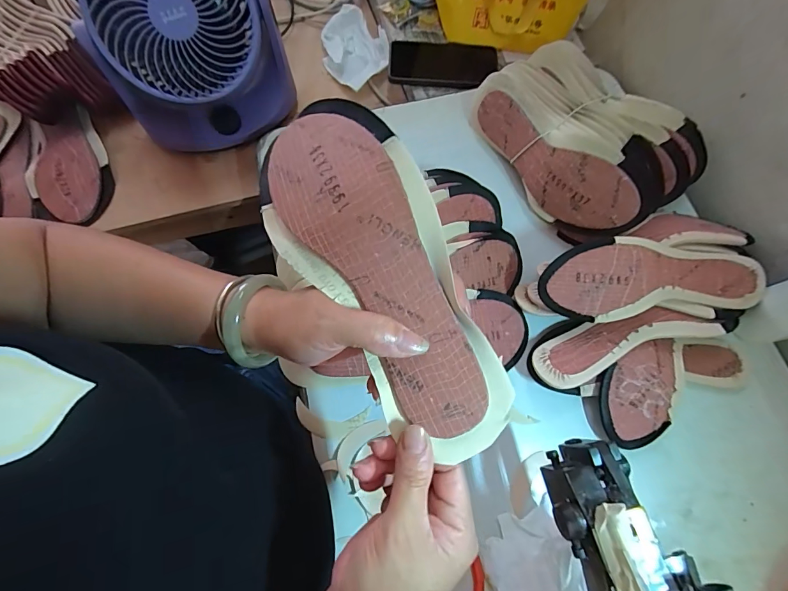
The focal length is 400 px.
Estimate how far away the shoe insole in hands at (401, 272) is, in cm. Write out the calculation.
Edges: (288, 123), (492, 445)
Real size ≈ 23.6 cm
Size in the image = √((492 - 288)² + (445 - 123)²) = 381 px
Depth = focal length × real size / size in the image = 400 × 23.6 / 381 = 24.8 cm
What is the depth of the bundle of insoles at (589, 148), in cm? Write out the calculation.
Edges: (536, 49), (650, 215)
Real size ≈ 23.9 cm
Size in the image = √((650 - 536)² + (215 - 49)²) = 201 px
Depth = focal length × real size / size in the image = 400 × 23.9 / 201 = 47.6 cm
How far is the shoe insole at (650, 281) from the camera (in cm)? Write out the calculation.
Edges: (536, 290), (762, 268)
Real size ≈ 22.5 cm
Size in the image = √((762 - 536)² + (290 - 268)²) = 227 px
Depth = focal length × real size / size in the image = 400 × 22.5 / 227 = 39.6 cm
